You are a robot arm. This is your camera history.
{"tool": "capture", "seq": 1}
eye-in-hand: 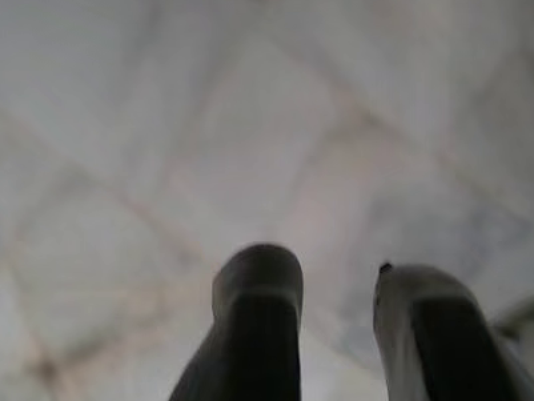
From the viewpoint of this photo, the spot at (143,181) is sixty-eight centimetres away.
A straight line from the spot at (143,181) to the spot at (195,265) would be twelve centimetres long.
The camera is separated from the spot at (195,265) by sixty-six centimetres.
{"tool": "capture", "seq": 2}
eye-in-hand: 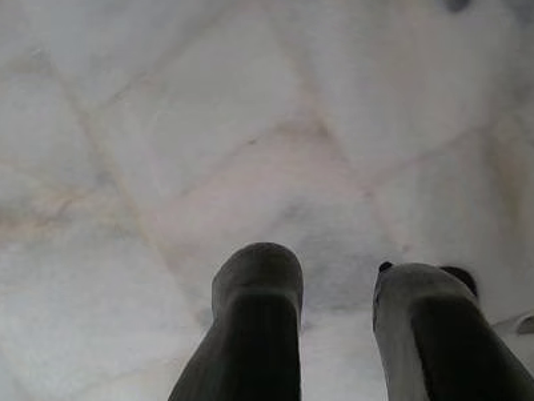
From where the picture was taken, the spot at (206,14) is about sixty-eight centimetres away.
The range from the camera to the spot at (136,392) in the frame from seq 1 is sixty-six centimetres.
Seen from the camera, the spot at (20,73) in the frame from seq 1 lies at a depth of seventy-eight centimetres.
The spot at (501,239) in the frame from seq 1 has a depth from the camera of sixty-one centimetres.
